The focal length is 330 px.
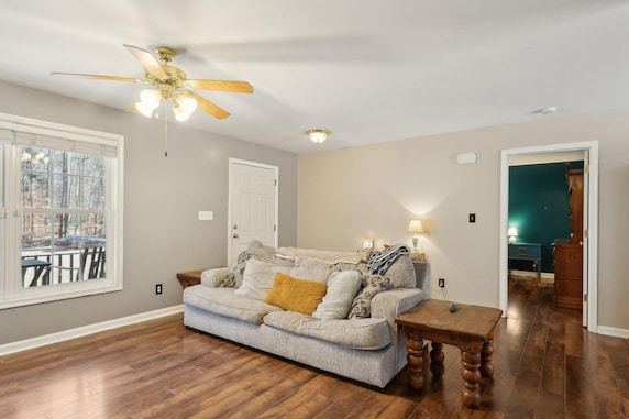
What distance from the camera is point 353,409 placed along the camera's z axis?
206 cm

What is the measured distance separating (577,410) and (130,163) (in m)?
4.57

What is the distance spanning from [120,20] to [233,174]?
293cm

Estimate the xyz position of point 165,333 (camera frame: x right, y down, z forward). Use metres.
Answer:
(-1.56, 1.31, 3.47)

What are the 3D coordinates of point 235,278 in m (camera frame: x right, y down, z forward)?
(-0.87, 0.77, 3.64)

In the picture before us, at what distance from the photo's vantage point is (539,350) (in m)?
2.95

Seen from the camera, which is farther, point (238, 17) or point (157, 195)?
point (157, 195)

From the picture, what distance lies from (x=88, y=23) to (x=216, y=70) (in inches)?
34.2

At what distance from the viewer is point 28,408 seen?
212 centimetres

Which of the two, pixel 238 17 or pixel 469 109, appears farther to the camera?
pixel 469 109

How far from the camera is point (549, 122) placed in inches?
149

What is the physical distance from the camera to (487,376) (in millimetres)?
2448

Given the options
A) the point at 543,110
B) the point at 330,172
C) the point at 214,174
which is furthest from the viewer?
the point at 330,172

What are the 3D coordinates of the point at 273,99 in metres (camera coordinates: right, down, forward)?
(-0.42, -1.12, 3.38)

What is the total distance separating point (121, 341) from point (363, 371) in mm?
2437

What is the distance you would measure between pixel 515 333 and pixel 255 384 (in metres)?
2.76

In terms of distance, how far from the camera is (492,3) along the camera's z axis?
6.09 ft

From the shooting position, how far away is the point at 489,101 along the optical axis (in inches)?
130

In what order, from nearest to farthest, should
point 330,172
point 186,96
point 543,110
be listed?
point 186,96 → point 543,110 → point 330,172

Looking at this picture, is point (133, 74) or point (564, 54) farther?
point (133, 74)

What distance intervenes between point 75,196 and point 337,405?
3.34 m

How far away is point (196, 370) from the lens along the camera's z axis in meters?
2.63

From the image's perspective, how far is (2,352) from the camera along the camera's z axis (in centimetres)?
296
